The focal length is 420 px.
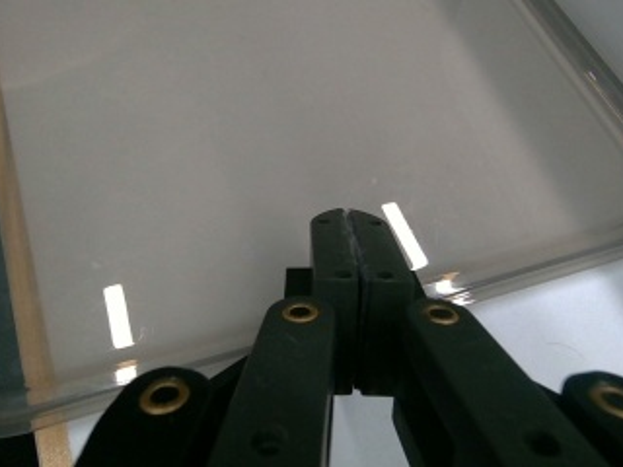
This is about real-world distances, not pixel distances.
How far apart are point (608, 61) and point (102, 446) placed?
18.8 cm

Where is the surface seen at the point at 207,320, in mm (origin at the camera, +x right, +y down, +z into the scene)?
(-28, 23, 113)

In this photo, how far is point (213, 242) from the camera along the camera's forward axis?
0.123 m

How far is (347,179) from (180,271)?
5.9 cm

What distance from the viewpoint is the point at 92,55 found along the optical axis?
156 mm

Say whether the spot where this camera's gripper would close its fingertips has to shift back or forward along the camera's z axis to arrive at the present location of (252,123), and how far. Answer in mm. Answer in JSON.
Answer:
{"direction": "forward", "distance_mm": 33}

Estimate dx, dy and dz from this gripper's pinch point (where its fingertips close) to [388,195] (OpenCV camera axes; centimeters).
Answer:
(1.6, -1.9, 2.3)

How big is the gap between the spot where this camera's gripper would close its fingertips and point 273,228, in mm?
26

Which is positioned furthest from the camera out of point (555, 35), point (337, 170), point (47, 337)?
point (555, 35)

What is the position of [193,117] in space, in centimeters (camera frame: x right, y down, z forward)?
(-4.0, -4.0, 14.5)

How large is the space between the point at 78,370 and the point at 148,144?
0.072 m

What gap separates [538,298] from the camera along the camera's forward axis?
4.83 inches

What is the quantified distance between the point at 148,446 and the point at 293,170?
0.331ft

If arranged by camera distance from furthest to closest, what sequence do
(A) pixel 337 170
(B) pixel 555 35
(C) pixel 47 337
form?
(B) pixel 555 35 > (A) pixel 337 170 > (C) pixel 47 337

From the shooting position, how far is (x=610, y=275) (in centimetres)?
12.7

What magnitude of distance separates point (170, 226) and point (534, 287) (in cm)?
10.9

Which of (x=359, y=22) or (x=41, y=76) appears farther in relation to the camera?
(x=359, y=22)

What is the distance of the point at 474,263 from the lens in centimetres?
12.6

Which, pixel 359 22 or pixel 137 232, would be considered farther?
pixel 359 22

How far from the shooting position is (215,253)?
0.400ft

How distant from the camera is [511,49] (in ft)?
0.550

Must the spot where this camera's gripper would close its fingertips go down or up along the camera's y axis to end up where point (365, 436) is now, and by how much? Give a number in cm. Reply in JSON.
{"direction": "down", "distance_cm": 4.4}

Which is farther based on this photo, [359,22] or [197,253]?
[359,22]

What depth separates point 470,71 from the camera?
6.35 inches

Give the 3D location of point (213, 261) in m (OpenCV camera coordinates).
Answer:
(-0.028, 0.008, 0.121)

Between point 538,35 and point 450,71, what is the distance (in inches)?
1.76

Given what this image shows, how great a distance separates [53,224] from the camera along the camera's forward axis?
0.124 meters
